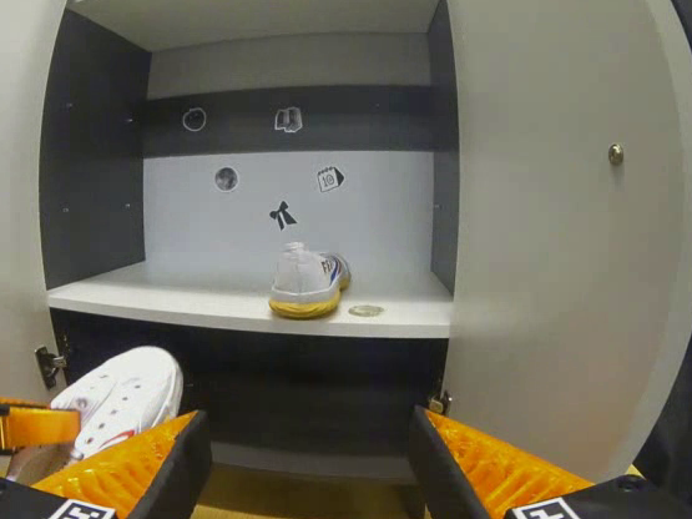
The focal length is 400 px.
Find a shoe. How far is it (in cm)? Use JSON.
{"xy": [312, 281], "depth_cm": 36.1}
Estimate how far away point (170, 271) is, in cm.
59.7
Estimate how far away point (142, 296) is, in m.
0.443
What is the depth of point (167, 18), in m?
0.466
